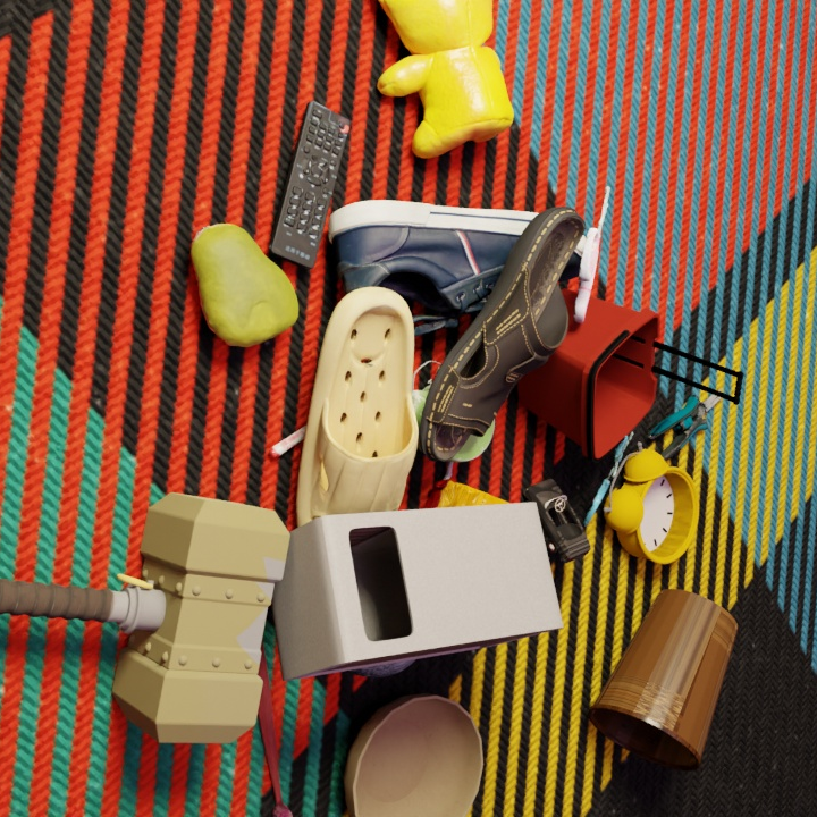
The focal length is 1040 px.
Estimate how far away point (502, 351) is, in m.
0.930
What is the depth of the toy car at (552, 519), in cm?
112.1
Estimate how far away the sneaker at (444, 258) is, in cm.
101.9
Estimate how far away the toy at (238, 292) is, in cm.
90.2
